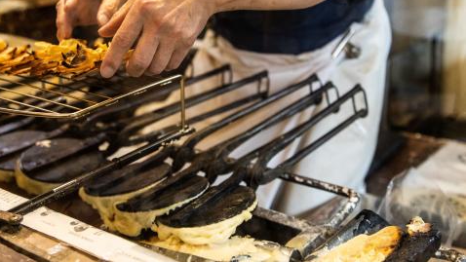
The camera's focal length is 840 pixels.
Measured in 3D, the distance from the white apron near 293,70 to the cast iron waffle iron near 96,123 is 13 in.
